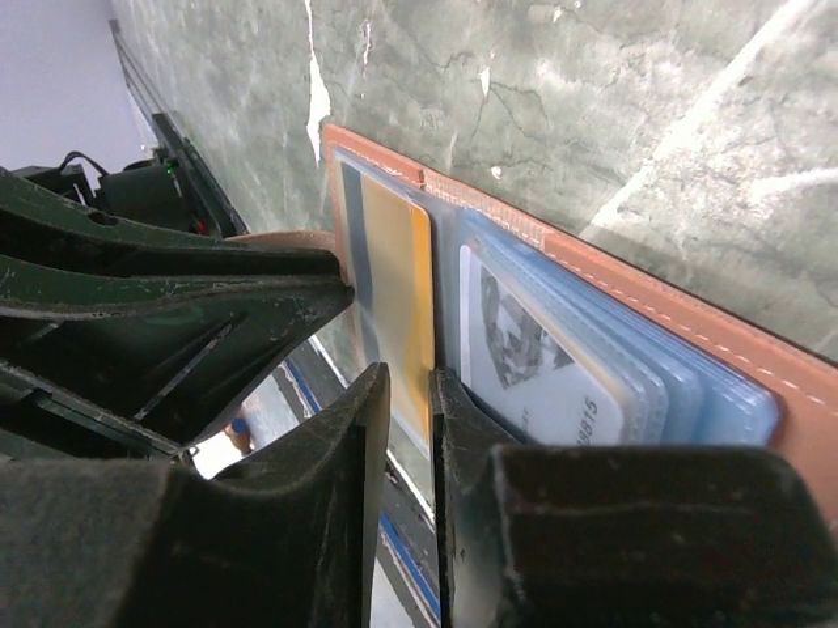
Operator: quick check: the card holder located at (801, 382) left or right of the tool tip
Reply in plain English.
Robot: The card holder located at (801, 382) lies to the gripper's right.
